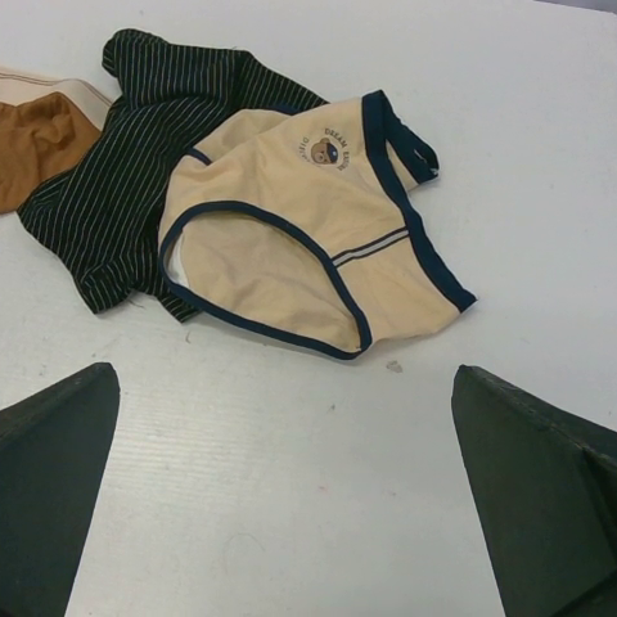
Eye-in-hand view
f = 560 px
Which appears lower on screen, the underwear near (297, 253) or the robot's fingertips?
The robot's fingertips

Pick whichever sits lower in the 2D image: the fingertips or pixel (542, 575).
Pixel (542, 575)

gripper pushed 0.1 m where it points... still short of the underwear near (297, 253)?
Yep

